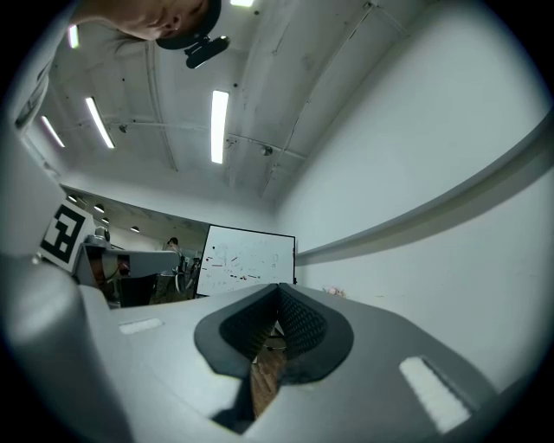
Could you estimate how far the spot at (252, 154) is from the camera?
It's roughly 236 centimeters from the lens.
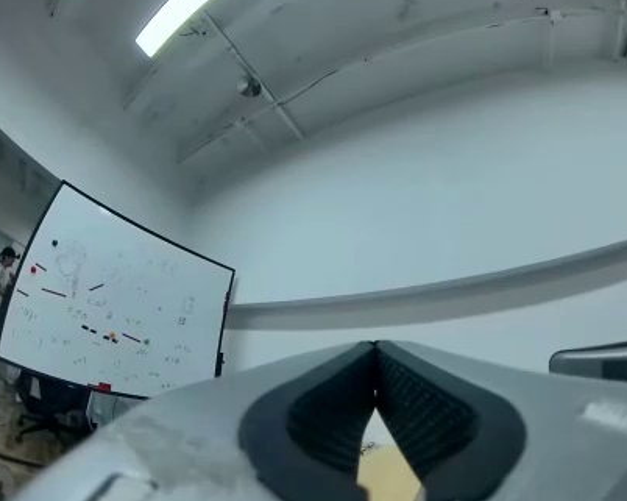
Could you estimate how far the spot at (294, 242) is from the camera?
It's roughly 153 centimeters from the lens.
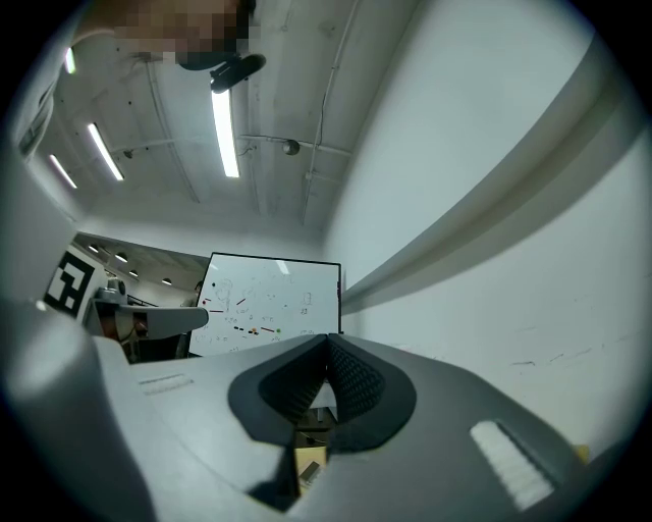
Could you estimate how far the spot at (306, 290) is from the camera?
It's roughly 117 centimeters from the lens.
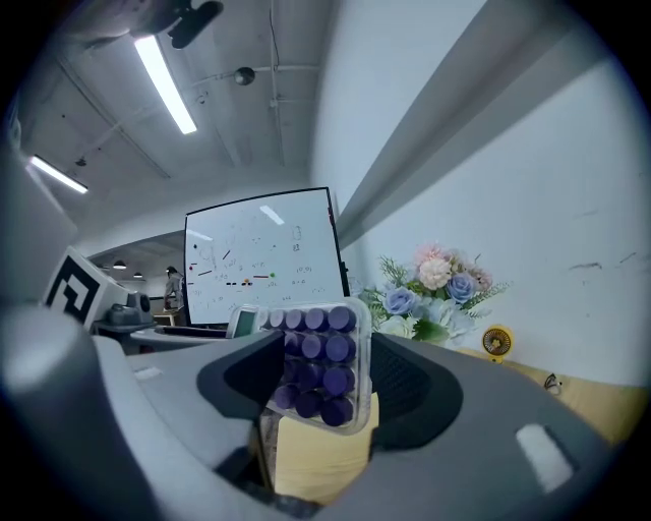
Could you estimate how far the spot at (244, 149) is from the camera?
It's roughly 203 centimeters from the lens.
